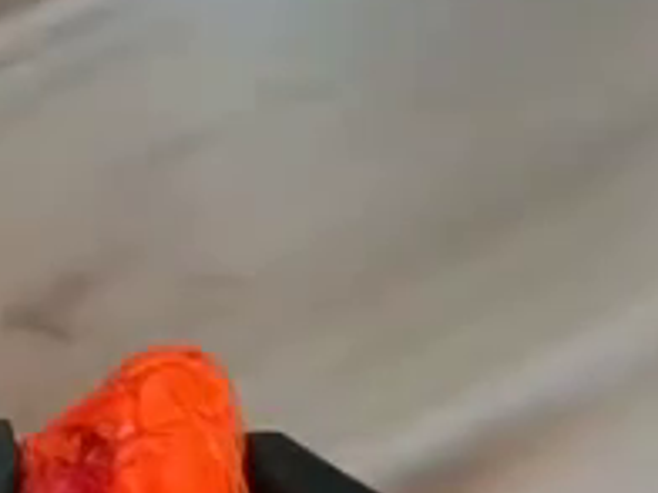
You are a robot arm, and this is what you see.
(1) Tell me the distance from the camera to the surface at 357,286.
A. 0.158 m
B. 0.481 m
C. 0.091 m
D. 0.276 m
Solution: A.
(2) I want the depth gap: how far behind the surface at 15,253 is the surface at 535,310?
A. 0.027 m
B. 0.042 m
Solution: B.
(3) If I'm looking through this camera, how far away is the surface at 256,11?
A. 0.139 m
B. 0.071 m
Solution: A.
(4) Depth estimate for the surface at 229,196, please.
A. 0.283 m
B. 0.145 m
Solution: B.
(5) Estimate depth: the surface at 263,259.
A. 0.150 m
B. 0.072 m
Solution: A.
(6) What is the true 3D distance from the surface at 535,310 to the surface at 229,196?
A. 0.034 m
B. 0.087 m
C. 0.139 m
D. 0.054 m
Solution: D.
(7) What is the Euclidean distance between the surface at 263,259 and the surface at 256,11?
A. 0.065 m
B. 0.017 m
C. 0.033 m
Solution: C.
